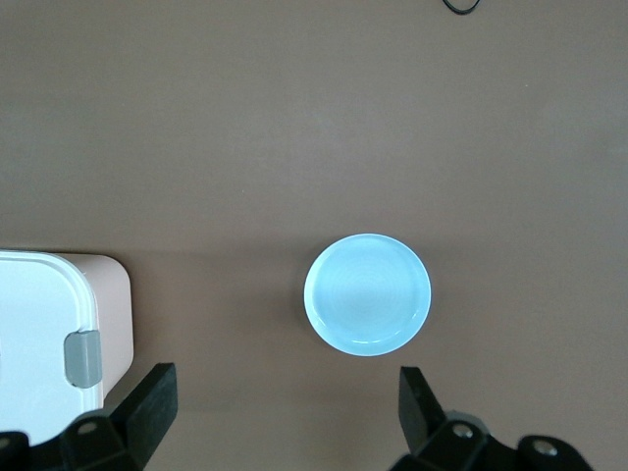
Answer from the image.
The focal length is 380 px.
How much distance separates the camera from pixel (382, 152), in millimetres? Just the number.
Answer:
545
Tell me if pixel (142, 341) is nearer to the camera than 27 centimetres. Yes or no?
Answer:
no
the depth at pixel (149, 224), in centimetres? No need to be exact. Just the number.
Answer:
57
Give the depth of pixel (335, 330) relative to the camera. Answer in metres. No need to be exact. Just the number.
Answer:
0.57
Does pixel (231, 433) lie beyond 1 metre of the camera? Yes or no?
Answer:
no
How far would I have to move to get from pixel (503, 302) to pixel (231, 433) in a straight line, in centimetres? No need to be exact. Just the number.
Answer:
48
